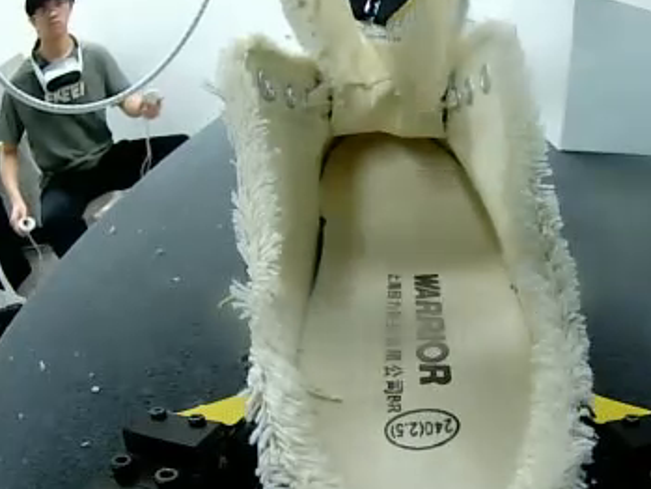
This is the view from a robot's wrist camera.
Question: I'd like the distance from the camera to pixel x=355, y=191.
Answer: 15 cm.

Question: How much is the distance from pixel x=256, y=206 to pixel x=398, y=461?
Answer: 7 cm.

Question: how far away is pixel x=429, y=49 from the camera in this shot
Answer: 13 cm.

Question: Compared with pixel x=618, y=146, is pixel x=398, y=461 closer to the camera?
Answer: Yes.

